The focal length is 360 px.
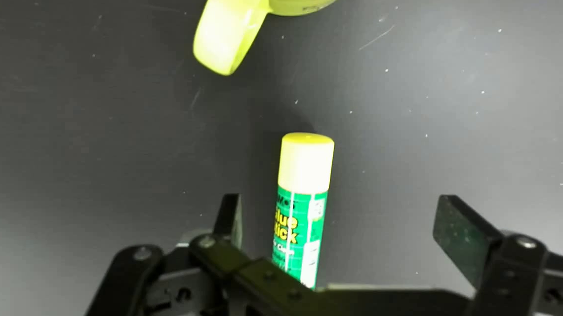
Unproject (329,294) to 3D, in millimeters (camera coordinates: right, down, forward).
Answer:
(12, 33, 87)

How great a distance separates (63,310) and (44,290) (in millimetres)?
20

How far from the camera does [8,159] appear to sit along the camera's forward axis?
0.721 ft

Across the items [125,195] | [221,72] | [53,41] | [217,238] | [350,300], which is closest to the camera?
[350,300]

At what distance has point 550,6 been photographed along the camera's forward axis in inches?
8.15

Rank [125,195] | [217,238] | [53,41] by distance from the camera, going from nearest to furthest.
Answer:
[217,238], [53,41], [125,195]

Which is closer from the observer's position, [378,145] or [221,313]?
[221,313]

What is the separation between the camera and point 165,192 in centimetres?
22.8

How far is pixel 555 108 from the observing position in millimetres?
222

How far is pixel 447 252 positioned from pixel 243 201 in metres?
0.124

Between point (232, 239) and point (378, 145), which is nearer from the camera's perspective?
point (232, 239)

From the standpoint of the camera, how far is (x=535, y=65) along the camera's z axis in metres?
0.215

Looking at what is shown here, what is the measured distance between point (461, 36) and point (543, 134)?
81 mm

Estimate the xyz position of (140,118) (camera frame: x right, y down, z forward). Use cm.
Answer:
(-8.5, -2.4, 21.6)

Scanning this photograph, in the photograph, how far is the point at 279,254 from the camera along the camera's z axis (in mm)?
204

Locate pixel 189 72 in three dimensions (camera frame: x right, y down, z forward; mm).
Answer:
(-53, -49, 210)

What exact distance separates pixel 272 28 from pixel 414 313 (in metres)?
0.165

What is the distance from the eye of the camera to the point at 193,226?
23.5 centimetres

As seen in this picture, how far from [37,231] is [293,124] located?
7.13 inches

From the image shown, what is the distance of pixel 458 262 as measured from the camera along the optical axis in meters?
0.142

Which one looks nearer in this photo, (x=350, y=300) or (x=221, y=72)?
(x=350, y=300)

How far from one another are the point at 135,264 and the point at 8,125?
175mm

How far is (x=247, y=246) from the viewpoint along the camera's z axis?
240 mm
